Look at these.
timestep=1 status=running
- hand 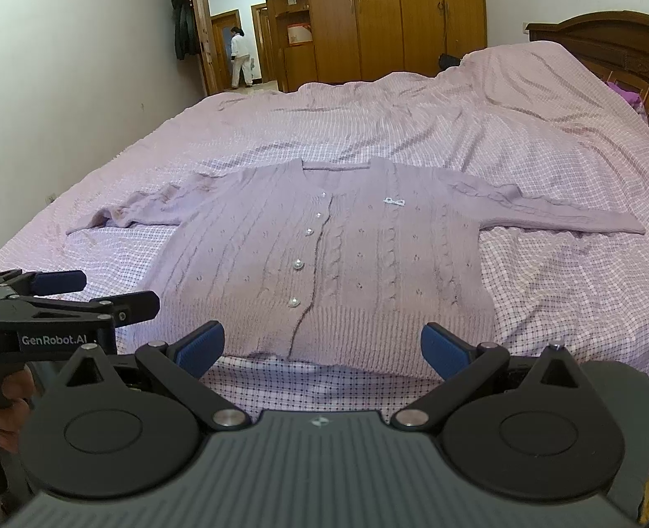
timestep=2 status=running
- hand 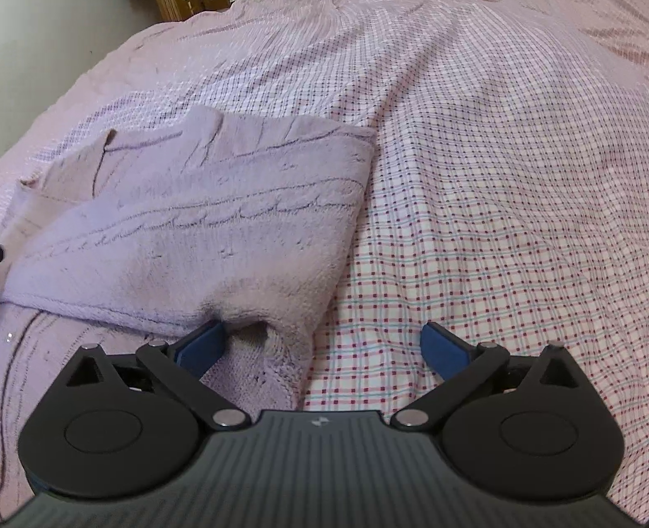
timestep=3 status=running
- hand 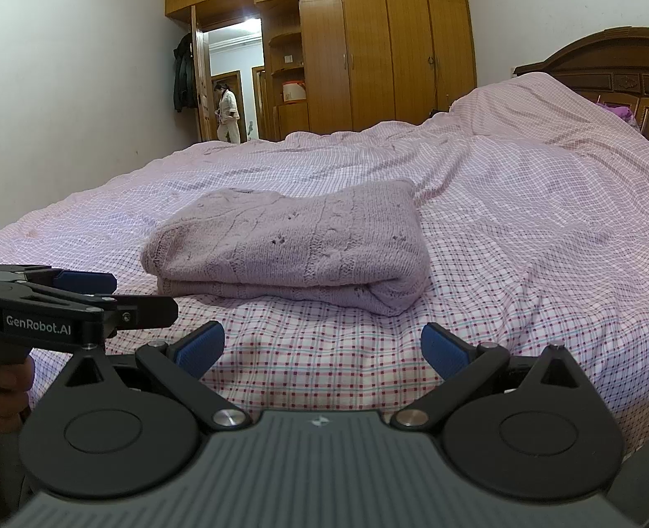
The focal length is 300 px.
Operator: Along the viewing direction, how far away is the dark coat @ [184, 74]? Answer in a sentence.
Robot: Looking through the camera, the dark coat @ [184, 74] is about 2623 mm away.
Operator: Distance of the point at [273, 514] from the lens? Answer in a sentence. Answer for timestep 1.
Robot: Relative to the camera, the point at [273, 514] sits at a depth of 36 mm.
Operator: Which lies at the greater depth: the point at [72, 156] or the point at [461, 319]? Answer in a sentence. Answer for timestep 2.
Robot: Seen from the camera, of the point at [72, 156] and the point at [461, 319] the further one is the point at [72, 156].
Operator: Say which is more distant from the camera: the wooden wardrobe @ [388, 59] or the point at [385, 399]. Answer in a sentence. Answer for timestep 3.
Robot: Comparing how far the wooden wardrobe @ [388, 59] and the point at [385, 399] are from the camera, the farther is the wooden wardrobe @ [388, 59].
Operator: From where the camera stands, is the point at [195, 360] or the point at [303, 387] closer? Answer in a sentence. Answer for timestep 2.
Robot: Comparing how far the point at [195, 360] and the point at [303, 387] are from the camera, the nearer is the point at [195, 360].
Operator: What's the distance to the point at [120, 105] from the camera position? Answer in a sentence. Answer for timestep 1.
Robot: The point at [120, 105] sits 1946 mm from the camera.
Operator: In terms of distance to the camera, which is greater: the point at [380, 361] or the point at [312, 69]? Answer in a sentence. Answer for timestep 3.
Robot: Looking at the point at [380, 361] and the point at [312, 69], the one further back is the point at [312, 69].
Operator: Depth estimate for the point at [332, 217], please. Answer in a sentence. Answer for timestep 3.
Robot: The camera is separated from the point at [332, 217] by 224 mm.
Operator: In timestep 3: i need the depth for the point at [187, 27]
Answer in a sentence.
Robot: The point at [187, 27] appears at a camera distance of 2812 mm.
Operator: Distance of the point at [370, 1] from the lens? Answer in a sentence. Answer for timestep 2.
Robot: The distance between the camera and the point at [370, 1] comes out to 457 mm.
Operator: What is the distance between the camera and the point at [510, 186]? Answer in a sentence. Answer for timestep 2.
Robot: Looking through the camera, the point at [510, 186] is about 185 mm away.
